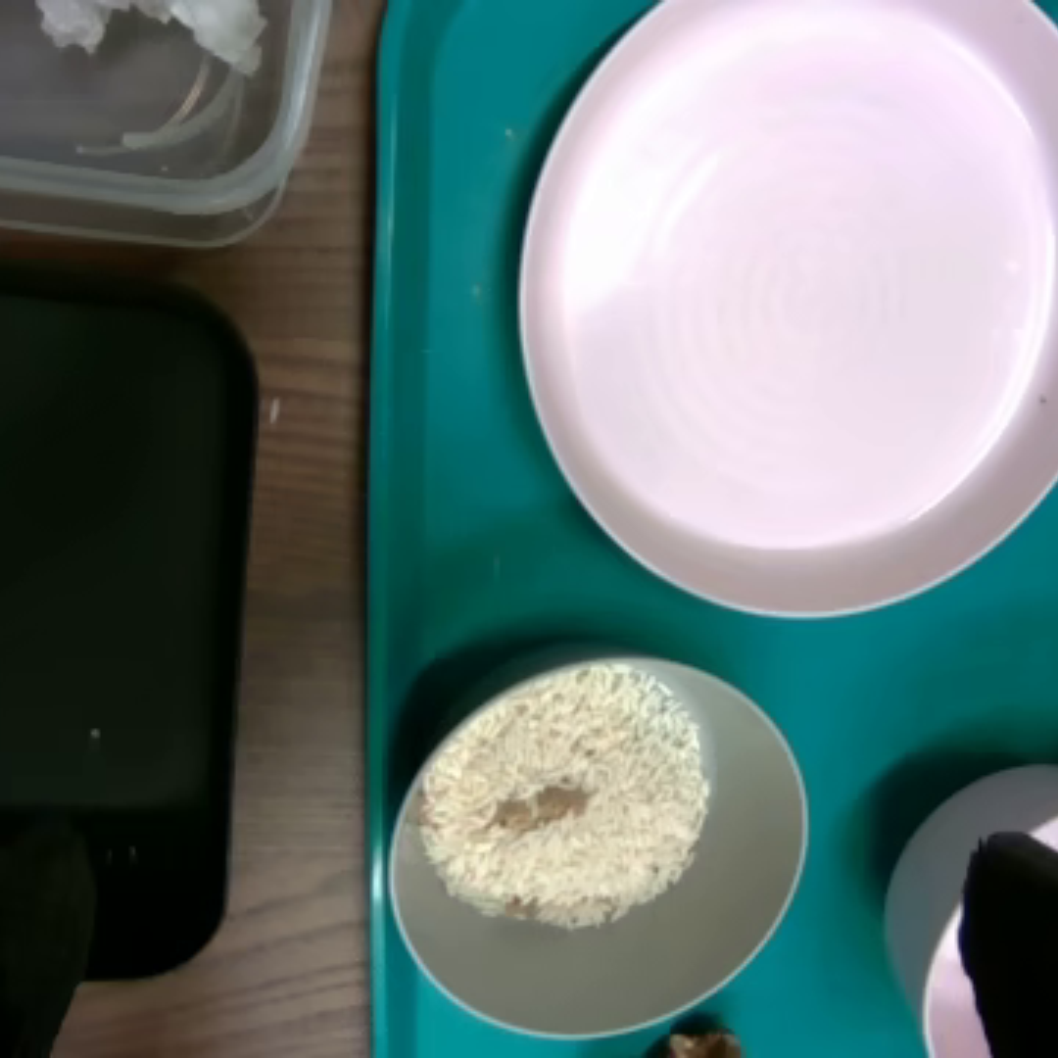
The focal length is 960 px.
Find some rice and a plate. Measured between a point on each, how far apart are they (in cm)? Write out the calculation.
Rice: at (565, 780), depth ≈ 29.1 cm
Plate: at (833, 245), depth ≈ 28.0 cm
Offset across the image ≈ 17.8 cm
Depth offset = 29.1 - 28.0 = 1.1 cm
Straight-line distance = sqrt(offset across the image^2 + depth offset^2) = sqrt(17.8^2 + 1.1^2) = 17.8 cm
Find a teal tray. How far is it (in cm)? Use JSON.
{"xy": [924, 692], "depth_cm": 33.0}
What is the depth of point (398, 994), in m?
0.31
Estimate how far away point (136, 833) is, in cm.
28.6
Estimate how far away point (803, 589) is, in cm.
29.3
